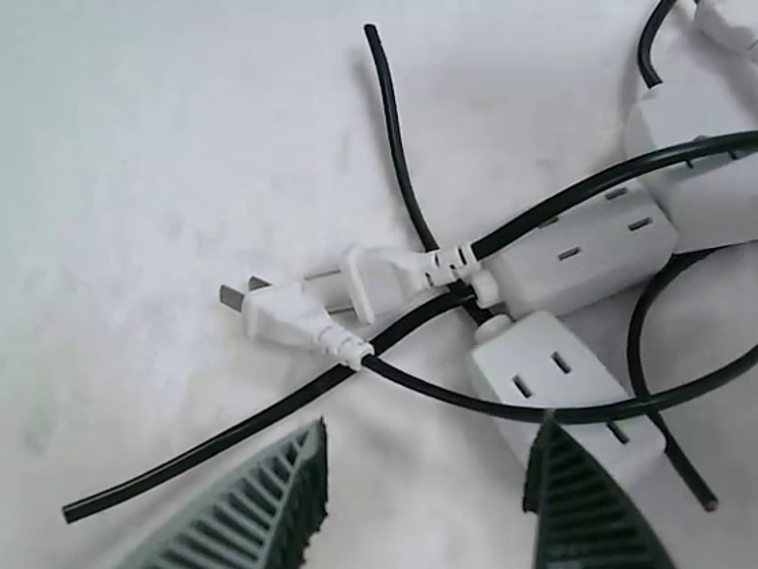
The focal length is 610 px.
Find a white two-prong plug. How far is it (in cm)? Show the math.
Location: (280, 314)
Endpoints: (289, 346), (305, 291)
Size in the image = √((305 - 289)² + (346 - 291)²) = 57 px
Actual size ≈ 1.6 cm
Depth = focal length × actual size / size in the image = 610 × 1.6 / 57 = 17.1 cm
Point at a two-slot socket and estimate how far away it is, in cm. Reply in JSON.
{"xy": [556, 358], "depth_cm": 14.9}
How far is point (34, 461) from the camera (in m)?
0.177
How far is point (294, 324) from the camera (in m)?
0.165
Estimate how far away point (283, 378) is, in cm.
17.5
